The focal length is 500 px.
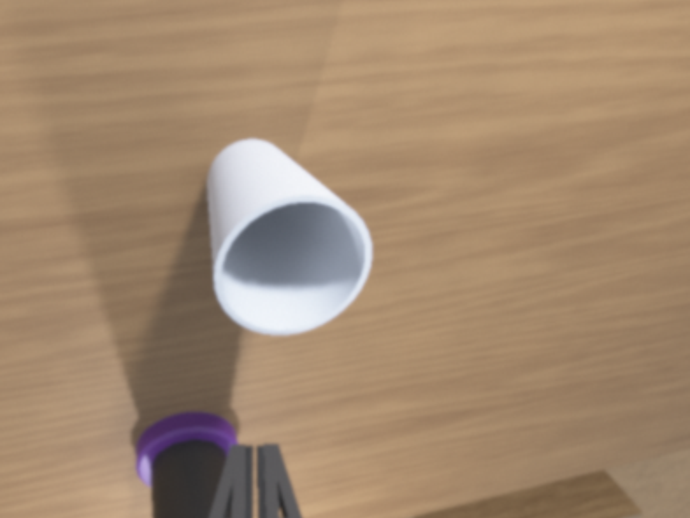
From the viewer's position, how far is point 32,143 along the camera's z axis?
25.5cm

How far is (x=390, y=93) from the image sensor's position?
0.320m

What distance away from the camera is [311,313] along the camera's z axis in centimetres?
25.8

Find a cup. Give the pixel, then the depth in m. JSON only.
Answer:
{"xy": [283, 246], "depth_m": 0.299}

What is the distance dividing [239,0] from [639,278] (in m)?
0.416

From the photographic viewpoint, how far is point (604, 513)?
2055mm

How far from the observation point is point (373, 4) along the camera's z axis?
0.290 meters

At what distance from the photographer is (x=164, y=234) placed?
30.9 cm

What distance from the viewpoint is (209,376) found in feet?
1.256

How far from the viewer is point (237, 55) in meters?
0.275

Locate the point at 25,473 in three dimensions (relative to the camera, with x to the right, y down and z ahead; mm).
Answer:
(-268, 178, 366)

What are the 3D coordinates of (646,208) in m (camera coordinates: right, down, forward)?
(0.230, -0.036, 0.452)

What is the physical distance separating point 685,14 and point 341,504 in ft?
1.654
